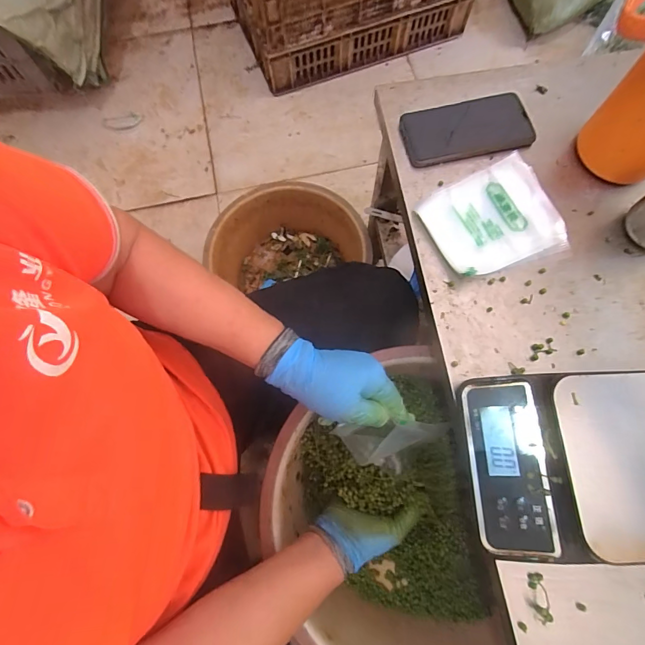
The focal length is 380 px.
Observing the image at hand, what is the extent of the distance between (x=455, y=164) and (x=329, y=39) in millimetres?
829

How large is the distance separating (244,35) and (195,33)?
0.614 ft

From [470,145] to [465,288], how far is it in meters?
0.190

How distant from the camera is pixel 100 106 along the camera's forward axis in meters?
1.158

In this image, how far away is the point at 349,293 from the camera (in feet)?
1.630

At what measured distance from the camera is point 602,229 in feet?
1.446

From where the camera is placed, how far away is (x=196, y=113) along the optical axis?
43.68 inches

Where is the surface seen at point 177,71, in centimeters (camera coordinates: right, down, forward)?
(-45.2, -78.5, 119.2)

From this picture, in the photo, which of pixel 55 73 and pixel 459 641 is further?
pixel 55 73

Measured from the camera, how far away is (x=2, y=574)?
163mm

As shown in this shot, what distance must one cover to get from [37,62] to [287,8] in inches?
29.73

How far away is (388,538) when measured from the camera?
410mm

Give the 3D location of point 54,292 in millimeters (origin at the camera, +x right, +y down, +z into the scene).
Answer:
(-156, -18, 223)

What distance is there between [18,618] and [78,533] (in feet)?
0.131

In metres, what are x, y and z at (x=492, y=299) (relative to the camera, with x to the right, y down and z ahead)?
(0.184, -0.025, 0.413)

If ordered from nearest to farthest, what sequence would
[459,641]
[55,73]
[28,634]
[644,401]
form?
1. [28,634]
2. [644,401]
3. [459,641]
4. [55,73]

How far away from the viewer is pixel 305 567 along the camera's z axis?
1.219 feet

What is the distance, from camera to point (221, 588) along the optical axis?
1.149 ft

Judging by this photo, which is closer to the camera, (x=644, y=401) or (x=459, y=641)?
(x=644, y=401)

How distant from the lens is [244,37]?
3.903 ft

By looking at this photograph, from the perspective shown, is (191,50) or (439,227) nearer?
(439,227)

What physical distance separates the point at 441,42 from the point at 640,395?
123.7 centimetres

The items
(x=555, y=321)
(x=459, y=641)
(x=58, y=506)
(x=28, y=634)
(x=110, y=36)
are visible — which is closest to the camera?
(x=28, y=634)
